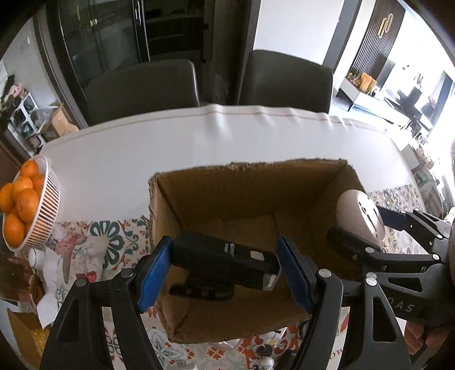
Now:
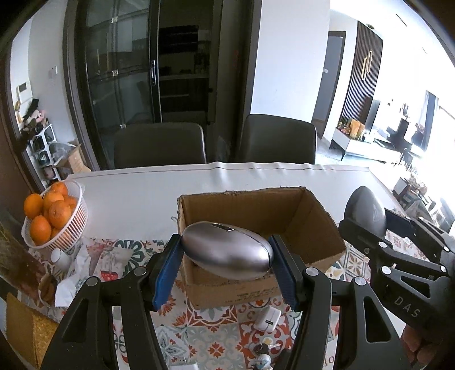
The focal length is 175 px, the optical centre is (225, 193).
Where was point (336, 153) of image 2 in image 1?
[343, 103]
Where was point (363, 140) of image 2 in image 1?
[372, 95]
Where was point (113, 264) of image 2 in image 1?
[88, 262]
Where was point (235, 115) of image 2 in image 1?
[235, 53]
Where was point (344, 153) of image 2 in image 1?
[351, 104]
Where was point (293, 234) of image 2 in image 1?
[313, 213]
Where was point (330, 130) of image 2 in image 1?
[338, 78]
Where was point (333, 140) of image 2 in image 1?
[340, 89]
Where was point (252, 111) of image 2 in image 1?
[255, 49]
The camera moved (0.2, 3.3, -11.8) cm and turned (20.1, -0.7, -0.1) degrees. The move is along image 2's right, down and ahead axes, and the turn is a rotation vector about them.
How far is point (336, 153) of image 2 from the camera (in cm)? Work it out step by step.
In image 1: (343, 103)
Lens distortion: too large to triangulate
Depth ≈ 237.6 cm
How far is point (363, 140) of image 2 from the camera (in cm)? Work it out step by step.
In image 1: (372, 95)
Lens distortion: too large to triangulate
Depth ≈ 201.9 cm
